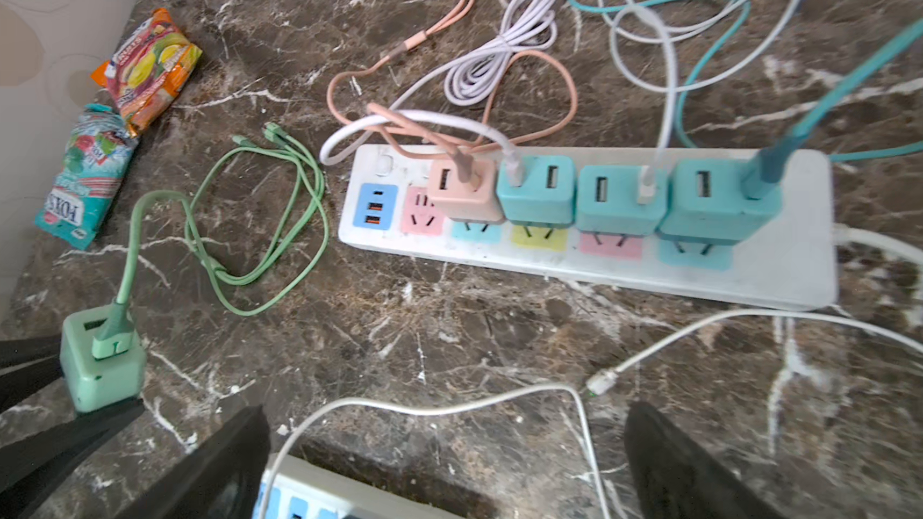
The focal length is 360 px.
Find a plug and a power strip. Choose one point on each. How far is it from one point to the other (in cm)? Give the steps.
Plug: at (467, 201), depth ≈ 20.4 cm
Power strip: at (779, 271), depth ≈ 18.3 cm
Difference across the image ≈ 16.1 cm
Depth difference = 20.4 - 18.3 = 2.1 cm
Straight-line distance = √(difference across the image² + depth difference²) = √(16.1² + 2.1²) = 16.2 cm
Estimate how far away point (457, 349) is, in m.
0.260
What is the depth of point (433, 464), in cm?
24.7
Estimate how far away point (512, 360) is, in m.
0.246
